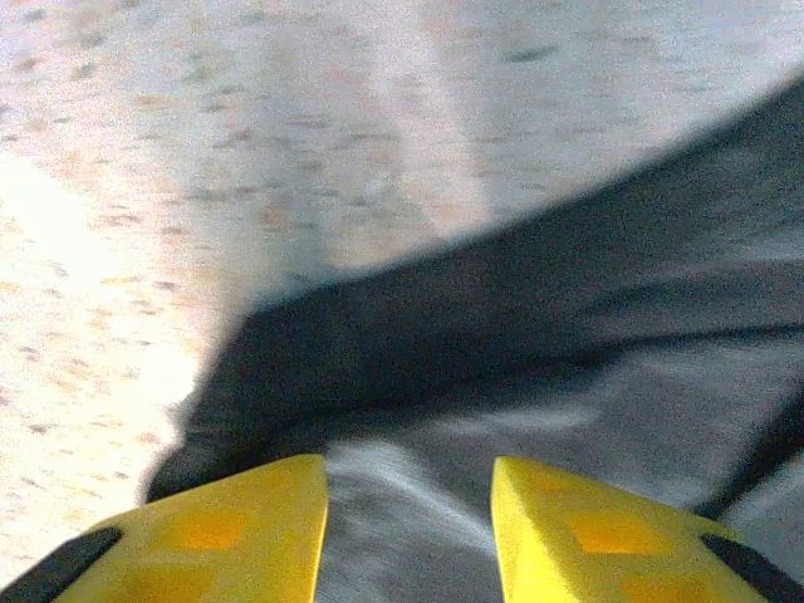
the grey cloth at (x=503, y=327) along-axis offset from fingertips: 3.3 centimeters
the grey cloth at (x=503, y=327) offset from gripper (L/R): right by 2.2 centimeters
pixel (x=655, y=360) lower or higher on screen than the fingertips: higher
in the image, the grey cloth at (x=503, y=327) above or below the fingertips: above
